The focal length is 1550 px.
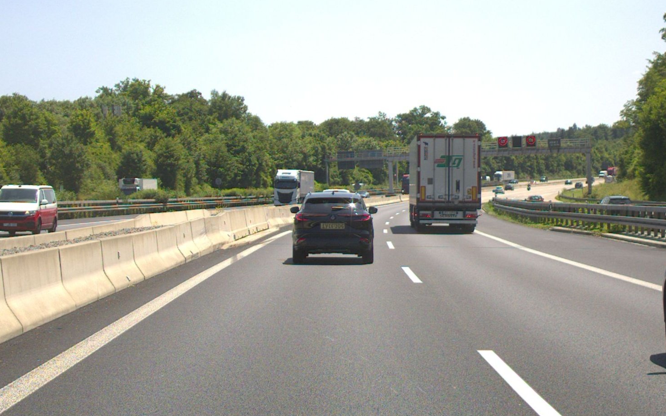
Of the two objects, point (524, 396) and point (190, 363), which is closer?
point (524, 396)

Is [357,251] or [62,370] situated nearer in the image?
[62,370]

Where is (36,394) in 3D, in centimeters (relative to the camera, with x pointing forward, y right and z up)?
(1183, -226, -141)

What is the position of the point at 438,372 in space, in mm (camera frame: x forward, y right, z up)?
(13425, 918, -1416)

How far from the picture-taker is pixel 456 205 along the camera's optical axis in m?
62.2

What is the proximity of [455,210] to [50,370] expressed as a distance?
48.4 meters

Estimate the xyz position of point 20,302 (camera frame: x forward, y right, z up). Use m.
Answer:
(16.77, -3.38, -1.02)

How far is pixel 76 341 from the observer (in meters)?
16.1

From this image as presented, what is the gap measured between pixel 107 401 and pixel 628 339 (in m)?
7.12

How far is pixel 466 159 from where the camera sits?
61.2m

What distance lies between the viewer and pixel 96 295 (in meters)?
21.0

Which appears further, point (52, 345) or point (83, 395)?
point (52, 345)

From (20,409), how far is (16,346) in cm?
437

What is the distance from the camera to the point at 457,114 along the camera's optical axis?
6133cm

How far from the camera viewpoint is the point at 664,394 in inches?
480

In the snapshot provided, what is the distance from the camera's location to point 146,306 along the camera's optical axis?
68.5 feet

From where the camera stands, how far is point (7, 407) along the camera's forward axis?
436 inches

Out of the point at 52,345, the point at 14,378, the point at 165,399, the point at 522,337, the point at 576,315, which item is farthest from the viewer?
the point at 576,315

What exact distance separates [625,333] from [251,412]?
7.54m

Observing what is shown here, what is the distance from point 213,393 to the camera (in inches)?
471

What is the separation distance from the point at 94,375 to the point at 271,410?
2656 millimetres

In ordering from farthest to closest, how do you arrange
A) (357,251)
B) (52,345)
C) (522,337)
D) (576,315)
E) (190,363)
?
(357,251) > (576,315) > (522,337) > (52,345) > (190,363)

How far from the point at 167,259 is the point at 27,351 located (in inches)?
575
